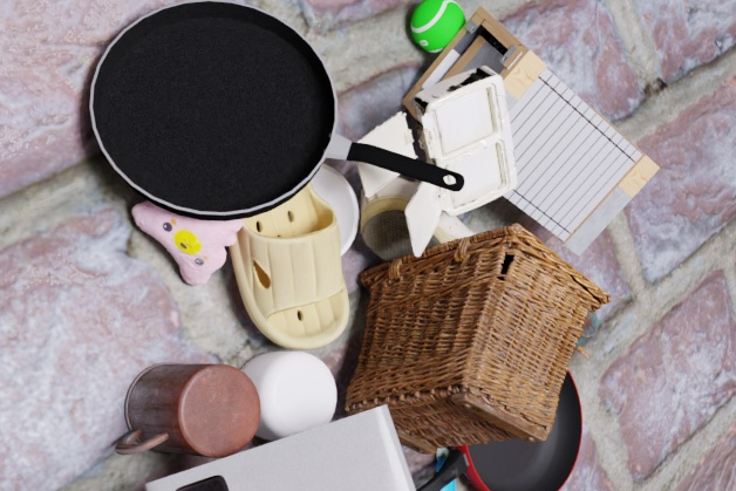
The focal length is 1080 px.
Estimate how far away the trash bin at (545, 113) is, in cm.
127.3
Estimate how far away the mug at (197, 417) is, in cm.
101.1
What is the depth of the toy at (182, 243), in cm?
104.0
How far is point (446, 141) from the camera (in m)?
1.085
